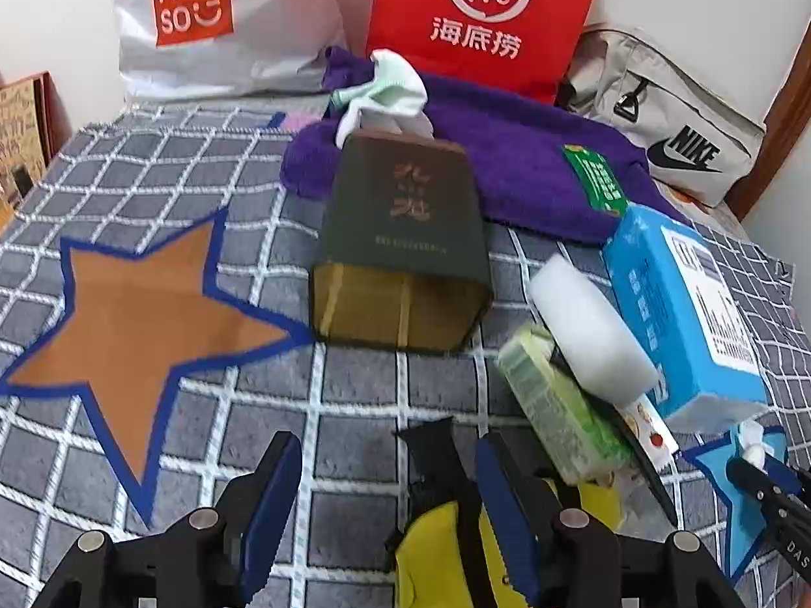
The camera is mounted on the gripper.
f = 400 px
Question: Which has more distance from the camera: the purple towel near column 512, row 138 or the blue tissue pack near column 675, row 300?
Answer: The purple towel.

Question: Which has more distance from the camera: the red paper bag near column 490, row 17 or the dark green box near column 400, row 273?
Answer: The red paper bag.

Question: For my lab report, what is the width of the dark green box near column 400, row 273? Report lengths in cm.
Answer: 7.3 centimeters.

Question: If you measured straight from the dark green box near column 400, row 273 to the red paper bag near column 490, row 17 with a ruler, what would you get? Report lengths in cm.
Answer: 35.4 centimeters.

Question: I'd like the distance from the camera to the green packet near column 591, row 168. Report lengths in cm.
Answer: 35.2 centimeters.

